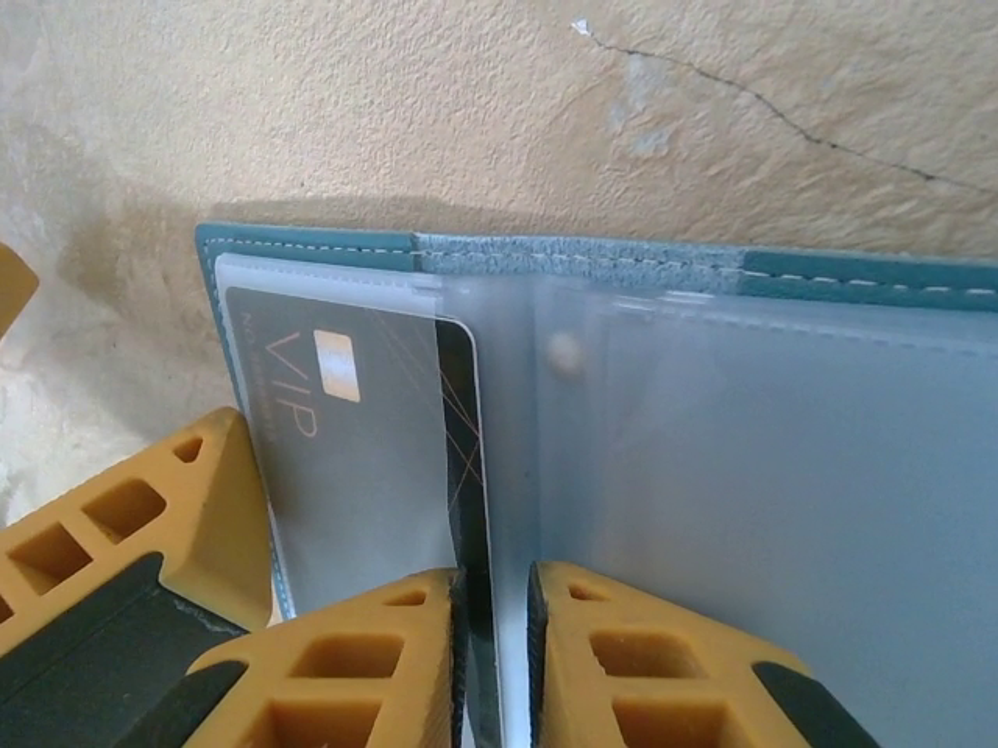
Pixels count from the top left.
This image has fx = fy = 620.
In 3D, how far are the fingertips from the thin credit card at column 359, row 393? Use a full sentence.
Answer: Measured at the fingertips, my distance to the thin credit card at column 359, row 393 is 3.8 centimeters.
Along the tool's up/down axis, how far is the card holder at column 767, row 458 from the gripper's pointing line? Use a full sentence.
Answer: Measured in the wrist cam image, the card holder at column 767, row 458's vertical distance from the end effector's aim line is 3.2 centimeters up.
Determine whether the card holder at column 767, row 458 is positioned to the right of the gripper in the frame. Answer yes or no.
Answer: Yes
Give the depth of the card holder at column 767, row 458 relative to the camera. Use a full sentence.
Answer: Along the camera's viewing axis, the card holder at column 767, row 458 is 7.0 centimeters out.
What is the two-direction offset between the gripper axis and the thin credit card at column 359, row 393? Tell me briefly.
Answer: Shift 2.3 centimeters left and 2.4 centimeters up.
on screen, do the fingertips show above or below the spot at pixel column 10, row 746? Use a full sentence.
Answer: The fingertips appear above the spot at pixel column 10, row 746 in the photo.
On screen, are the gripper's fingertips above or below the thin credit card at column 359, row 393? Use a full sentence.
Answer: The gripper's fingertips appear below the thin credit card at column 359, row 393 in the camera image.
